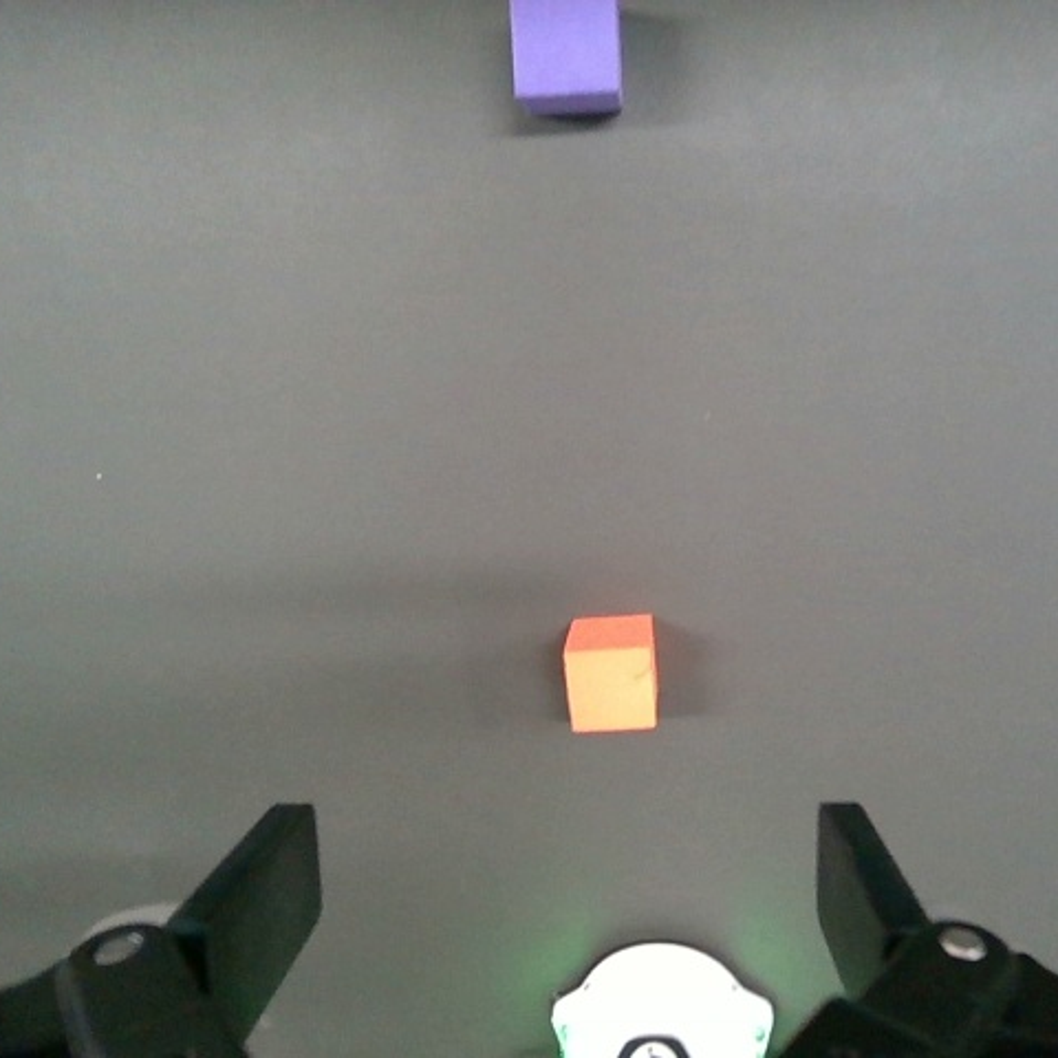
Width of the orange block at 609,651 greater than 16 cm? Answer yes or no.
no

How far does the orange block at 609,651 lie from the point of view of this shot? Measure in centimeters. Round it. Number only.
60

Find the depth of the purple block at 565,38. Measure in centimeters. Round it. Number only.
49

